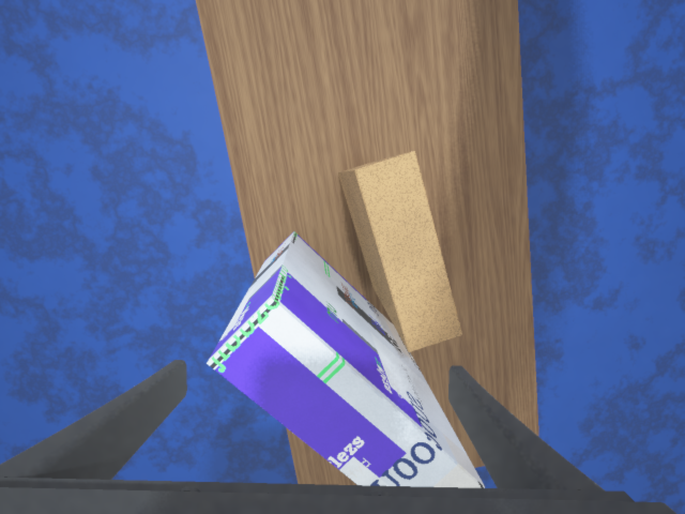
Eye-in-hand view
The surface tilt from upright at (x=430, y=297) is 90°.
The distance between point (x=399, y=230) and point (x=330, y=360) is 0.09 m.
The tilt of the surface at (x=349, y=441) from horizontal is 0°.
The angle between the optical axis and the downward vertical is 13°.
